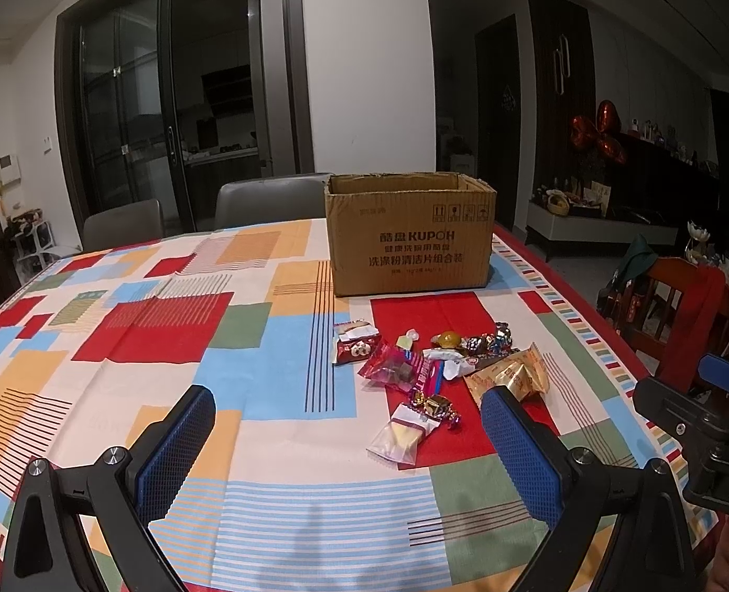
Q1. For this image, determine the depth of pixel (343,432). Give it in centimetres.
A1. 27.2 cm

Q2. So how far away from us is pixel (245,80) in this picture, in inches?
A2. 112.2 in

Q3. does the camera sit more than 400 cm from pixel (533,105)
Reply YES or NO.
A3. NO

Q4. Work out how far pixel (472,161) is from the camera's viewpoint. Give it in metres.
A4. 3.378 m

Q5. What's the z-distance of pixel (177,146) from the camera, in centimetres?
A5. 139.3 cm

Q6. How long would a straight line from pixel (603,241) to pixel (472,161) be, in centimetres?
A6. 177.9 cm

